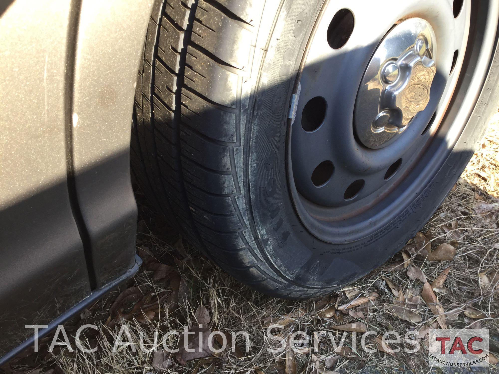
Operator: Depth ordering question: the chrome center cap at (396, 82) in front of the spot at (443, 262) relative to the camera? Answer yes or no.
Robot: Yes
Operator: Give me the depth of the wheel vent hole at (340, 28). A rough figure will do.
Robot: The camera depth at the wheel vent hole at (340, 28) is 794 millimetres.
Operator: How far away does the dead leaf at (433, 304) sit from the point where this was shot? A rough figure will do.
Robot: The camera depth at the dead leaf at (433, 304) is 1019 millimetres.
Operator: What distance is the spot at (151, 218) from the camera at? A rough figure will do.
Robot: From the viewpoint of this photo, the spot at (151, 218) is 1030 millimetres away.
